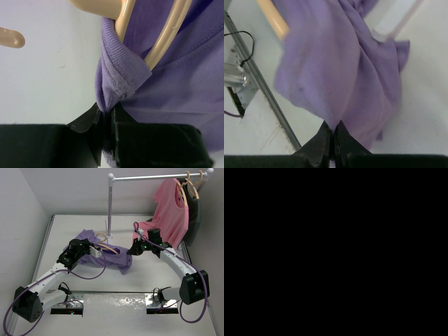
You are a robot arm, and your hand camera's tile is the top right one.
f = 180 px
Q1. how far away is pixel (299, 88) from the camera in this shot
(a) 138 millimeters
(b) 79 millimeters
(c) 26 millimeters
(d) 46 millimeters
A1. (a)

Q2. Is pixel (436, 45) nearer the camera than pixel (310, 155) is?
(a) Yes
(b) No
A2. (b)

Q3. Work out how far pixel (447, 70) is from pixel (246, 151).
(a) 955 millimeters
(b) 277 millimeters
(c) 514 millimeters
A3. (c)

Q4. Depth of pixel (246, 151) from the viewer?
(a) 496 millimeters
(b) 817 millimeters
A4. (a)

Q5. Distance from camera: which is greater, pixel (251, 44) or pixel (308, 144)?
(a) pixel (251, 44)
(b) pixel (308, 144)
A5. (a)

Q6. What depth would a depth sensor at the camera report for pixel (447, 70)?
(a) 255 millimeters
(b) 133 millimeters
(c) 69 millimeters
A6. (a)

